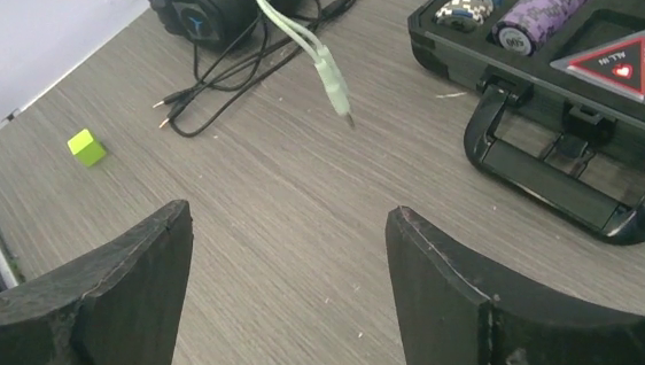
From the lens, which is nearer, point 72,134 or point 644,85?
point 644,85

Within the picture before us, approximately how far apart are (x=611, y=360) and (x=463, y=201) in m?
0.33

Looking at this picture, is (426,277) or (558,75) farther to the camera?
(558,75)

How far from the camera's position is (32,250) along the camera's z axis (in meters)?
0.47

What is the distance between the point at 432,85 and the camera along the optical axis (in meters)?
0.44

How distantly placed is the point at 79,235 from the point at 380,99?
308 millimetres

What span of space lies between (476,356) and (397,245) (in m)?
0.06

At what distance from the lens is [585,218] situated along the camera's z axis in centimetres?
32.4

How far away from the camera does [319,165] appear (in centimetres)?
42.7

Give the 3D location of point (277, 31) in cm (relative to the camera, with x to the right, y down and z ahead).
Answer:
(-5.1, -16.8, 54.2)

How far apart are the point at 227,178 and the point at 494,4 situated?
26.9 centimetres

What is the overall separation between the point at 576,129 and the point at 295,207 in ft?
0.70

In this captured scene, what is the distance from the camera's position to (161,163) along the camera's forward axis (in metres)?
0.48

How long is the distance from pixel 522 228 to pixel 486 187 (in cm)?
4.1

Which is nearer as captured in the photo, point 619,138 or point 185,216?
point 185,216

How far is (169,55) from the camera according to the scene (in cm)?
57.1

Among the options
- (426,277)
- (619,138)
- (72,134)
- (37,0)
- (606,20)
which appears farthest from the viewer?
(37,0)

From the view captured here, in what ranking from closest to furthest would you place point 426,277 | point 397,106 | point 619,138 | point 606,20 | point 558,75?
point 426,277 → point 619,138 → point 558,75 → point 606,20 → point 397,106

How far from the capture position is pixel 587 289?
32.0 cm

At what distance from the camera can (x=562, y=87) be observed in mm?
341

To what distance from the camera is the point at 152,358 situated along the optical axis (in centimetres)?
11.1

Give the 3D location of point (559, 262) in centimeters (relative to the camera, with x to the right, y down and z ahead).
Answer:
(15.4, 5.2, 33.3)

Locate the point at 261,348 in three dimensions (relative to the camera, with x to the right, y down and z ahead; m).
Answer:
(-0.044, 0.117, 0.355)
